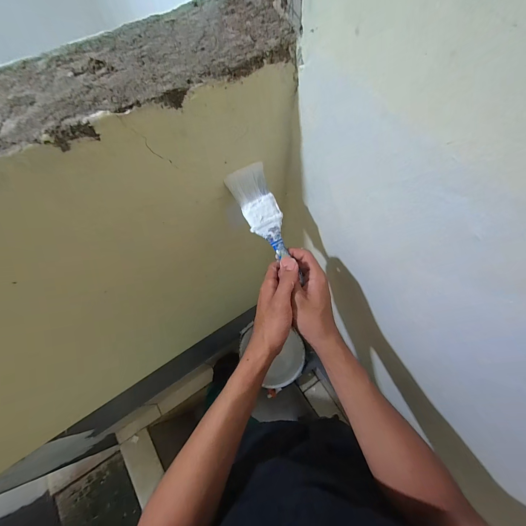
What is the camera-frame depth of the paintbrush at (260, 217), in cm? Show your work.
Edges: (241, 168), (278, 260)
Actual size across the line of sight ≈ 14.4 cm
Apparent size = √((278 − 241)² + (260 − 168)²) = 99 px
Focal length ≈ 270 px
Depth = focal length × actual size ÷ apparent size = 270 × 14.4 ÷ 99 = 39.3 cm
